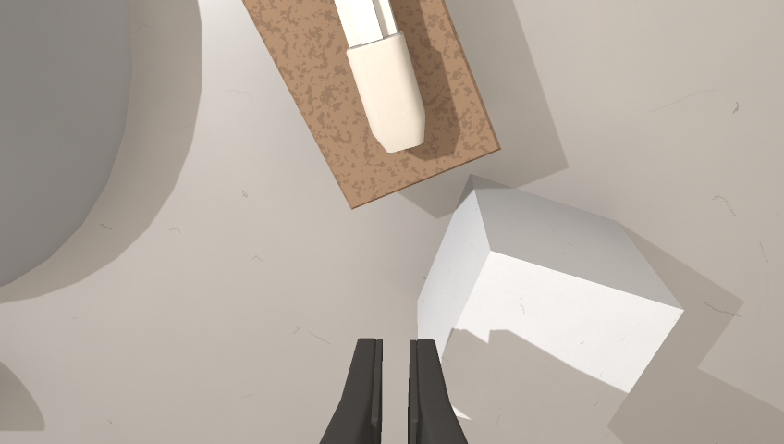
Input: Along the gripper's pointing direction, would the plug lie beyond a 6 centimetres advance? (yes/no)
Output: no
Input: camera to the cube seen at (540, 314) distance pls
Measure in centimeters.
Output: 15.0 centimetres
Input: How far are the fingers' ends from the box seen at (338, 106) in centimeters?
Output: 7.0 centimetres
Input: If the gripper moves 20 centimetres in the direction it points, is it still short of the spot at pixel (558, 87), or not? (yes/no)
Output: no
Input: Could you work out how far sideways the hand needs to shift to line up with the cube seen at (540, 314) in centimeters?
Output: 3.8 centimetres right
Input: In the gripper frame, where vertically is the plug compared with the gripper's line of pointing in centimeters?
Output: 6.3 centimetres up
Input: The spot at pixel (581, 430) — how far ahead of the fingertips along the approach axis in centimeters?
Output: 2.3 centimetres
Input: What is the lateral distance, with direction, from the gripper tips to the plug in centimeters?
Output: 0.3 centimetres left
